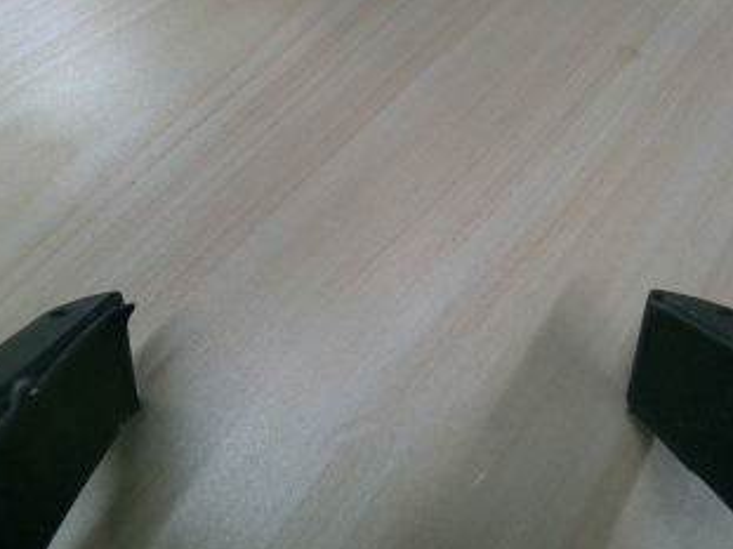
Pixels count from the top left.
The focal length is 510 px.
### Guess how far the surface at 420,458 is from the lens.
0.091 m, roughly.

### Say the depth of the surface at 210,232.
Roughly 0.110 m.

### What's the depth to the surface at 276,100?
About 0.129 m from the camera.

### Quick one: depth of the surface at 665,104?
It's roughly 0.136 m from the lens.

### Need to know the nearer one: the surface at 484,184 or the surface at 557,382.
The surface at 557,382 is in front.

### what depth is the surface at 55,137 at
Estimated at 0.119 m.

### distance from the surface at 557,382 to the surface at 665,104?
It comes to 0.084 m.

